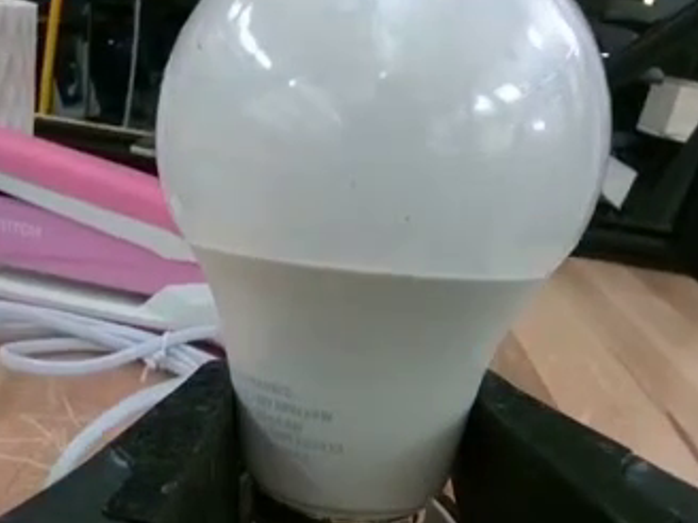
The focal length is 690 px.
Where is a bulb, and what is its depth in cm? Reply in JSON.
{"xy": [384, 181], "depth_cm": 6.6}
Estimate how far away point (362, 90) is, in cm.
6.6
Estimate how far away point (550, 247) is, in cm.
7.3
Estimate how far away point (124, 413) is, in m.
0.240
